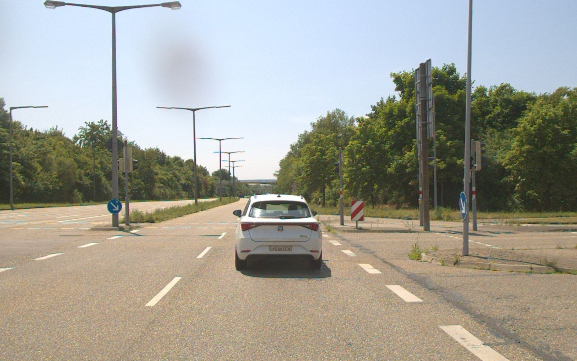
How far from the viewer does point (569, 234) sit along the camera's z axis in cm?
2095

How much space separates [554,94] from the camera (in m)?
50.3

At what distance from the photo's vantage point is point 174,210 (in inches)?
1544

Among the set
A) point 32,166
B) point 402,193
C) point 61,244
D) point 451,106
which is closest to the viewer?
point 61,244

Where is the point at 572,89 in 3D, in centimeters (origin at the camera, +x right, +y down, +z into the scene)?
(2395, -733, 5015)

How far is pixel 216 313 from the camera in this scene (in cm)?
755

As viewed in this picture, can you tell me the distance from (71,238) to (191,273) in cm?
1004

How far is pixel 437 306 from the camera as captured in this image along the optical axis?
7.83m

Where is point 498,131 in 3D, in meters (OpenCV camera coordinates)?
(17.79, -3.92, 50.21)

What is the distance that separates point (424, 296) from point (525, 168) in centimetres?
3900

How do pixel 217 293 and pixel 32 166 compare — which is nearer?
pixel 217 293

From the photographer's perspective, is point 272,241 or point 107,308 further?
point 272,241

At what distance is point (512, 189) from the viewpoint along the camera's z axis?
45.7 metres

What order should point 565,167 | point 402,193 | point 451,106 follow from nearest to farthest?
point 565,167 < point 451,106 < point 402,193

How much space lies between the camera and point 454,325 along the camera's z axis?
673 centimetres

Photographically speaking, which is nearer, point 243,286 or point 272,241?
point 243,286

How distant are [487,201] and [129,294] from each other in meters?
39.8

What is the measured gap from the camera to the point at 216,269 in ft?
38.4

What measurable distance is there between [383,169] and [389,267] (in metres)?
38.4

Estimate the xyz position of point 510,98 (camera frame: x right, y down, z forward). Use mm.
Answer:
(19260, -6738, 51451)

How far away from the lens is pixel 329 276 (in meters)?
10.7

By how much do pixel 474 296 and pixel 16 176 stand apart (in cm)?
5803

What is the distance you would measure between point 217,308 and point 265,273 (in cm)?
335
